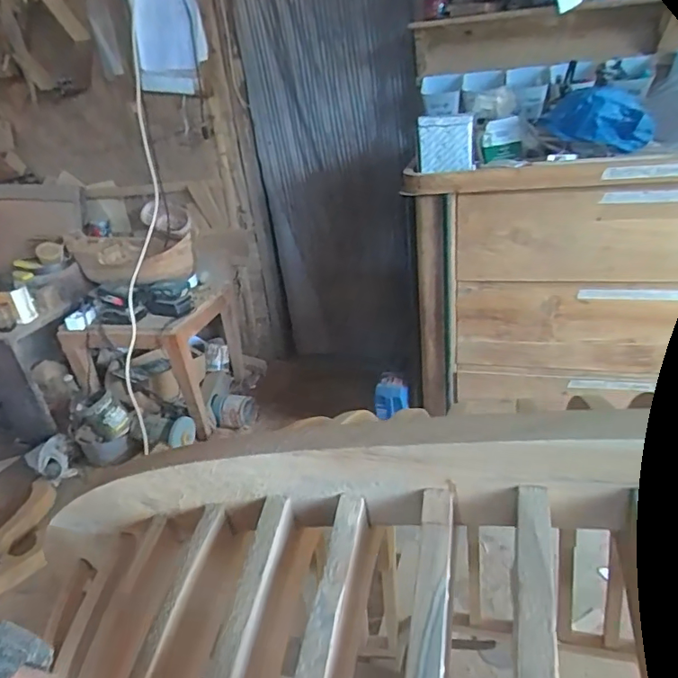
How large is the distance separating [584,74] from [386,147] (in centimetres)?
54.5

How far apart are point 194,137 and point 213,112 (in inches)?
4.03

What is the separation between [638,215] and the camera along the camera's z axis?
3.453ft

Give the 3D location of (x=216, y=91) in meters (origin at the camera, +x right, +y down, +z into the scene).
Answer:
(-0.392, -0.792, 1.624)

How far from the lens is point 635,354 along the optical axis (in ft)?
3.934

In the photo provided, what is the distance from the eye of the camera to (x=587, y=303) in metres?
1.180

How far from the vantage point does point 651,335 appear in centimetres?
116.6

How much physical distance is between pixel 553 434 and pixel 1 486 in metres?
1.755

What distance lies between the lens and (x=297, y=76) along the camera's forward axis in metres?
1.627

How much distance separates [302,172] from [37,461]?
4.147 feet

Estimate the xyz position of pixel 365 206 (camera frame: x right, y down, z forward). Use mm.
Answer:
(84, -419, 1606)

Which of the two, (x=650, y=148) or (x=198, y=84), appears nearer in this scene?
(x=650, y=148)

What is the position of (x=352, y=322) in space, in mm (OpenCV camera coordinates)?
(55, -65, 1988)

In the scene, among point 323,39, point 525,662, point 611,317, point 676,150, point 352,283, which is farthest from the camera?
point 352,283

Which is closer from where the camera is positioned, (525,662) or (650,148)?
(525,662)

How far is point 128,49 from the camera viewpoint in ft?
5.236

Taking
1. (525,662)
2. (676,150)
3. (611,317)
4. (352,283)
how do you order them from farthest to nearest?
(352,283), (611,317), (676,150), (525,662)

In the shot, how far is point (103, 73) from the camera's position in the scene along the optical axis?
1.682 m

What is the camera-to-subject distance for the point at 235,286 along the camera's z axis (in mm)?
1850

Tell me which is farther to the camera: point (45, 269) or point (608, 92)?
point (45, 269)

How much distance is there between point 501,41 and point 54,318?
1.562m

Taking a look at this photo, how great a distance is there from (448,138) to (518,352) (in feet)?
1.784

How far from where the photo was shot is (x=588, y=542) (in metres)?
1.197
